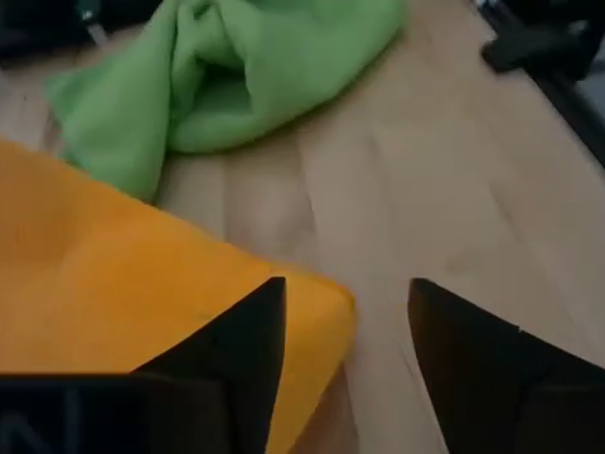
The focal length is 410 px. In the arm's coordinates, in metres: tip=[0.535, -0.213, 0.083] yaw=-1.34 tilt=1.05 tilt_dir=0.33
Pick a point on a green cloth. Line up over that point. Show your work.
Green cloth: at (232, 63)
Spot straight below the gripper: (373, 390)
Error right in the picture ≈ -0.071 m
Error up in the picture ≈ 0.193 m
Picture right, in the arm's axes = (cos(yaw), sin(yaw)) = (cos(-1.34), sin(-1.34)) = (0.229, -0.973)
Picture up, in the arm's axes = (-sin(yaw), cos(yaw)) = (0.973, 0.229)
Move = error right × picture right + error up × picture up = -0.071 × (0.229, -0.973) + 0.193 × (0.973, 0.229) = (0.172, 0.113) m
New position = tip + move = (0.535, -0.213) + (0.172, 0.113) = (0.707, -0.100) m
Distance to move = √(0.172² + 0.113²) = 0.206 m
Lined up to begin with (within 0.02 m)? 0.206 ≥ 0.02, so no
